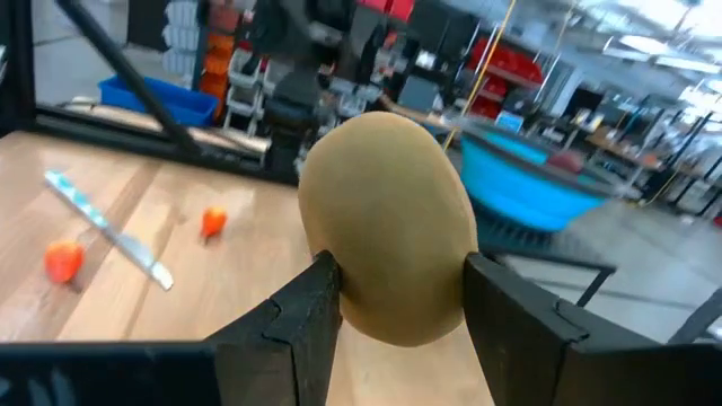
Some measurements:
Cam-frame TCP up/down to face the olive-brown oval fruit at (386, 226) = up
